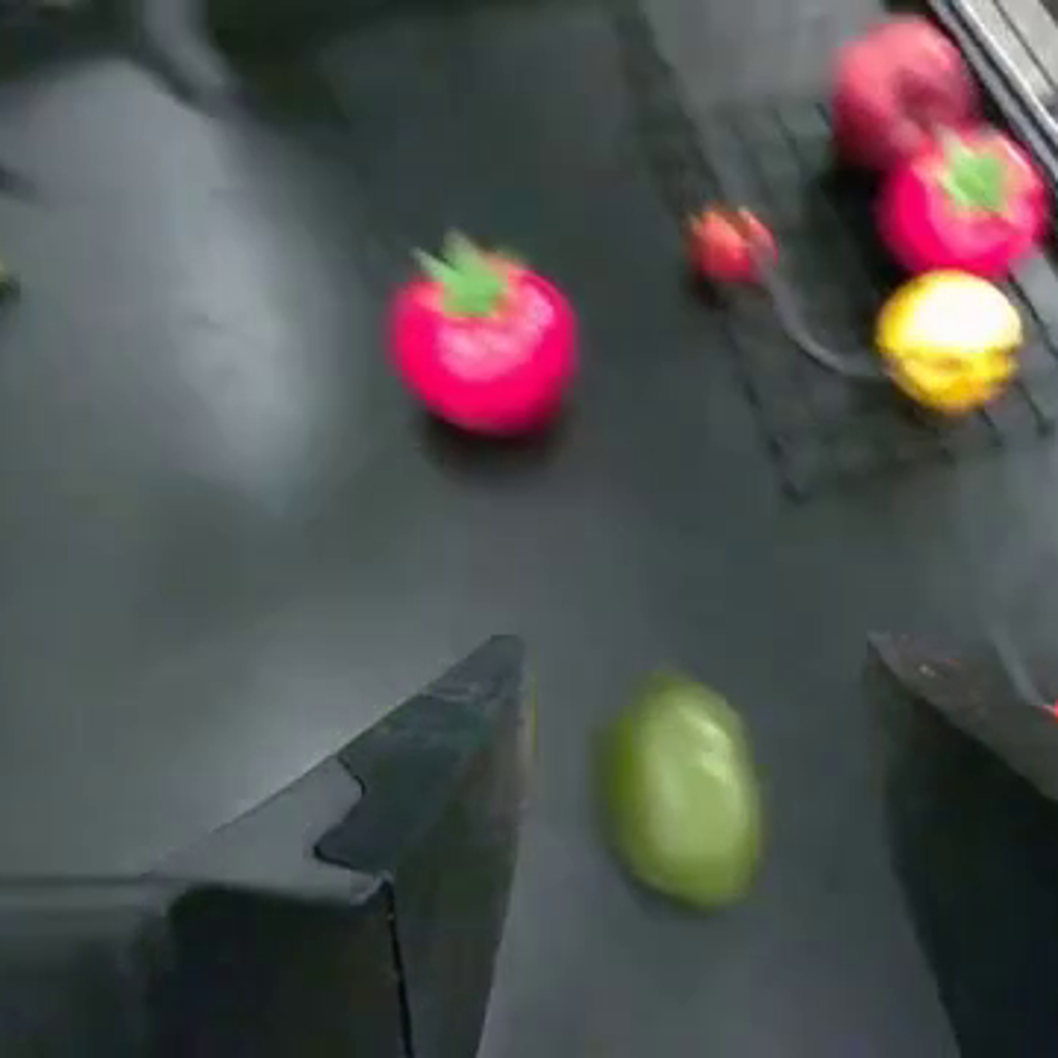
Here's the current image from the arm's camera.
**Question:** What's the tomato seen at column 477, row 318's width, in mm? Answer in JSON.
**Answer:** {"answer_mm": 73}

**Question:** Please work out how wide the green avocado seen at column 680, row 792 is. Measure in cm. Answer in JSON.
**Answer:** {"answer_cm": 5.0}

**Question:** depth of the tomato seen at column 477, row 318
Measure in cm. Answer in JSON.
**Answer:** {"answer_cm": 36.2}

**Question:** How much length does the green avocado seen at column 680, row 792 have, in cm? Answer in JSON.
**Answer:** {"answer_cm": 7.7}

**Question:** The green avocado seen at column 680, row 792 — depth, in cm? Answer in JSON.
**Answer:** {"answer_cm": 30.7}

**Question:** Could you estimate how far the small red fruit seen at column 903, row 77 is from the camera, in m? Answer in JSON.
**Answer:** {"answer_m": 0.443}

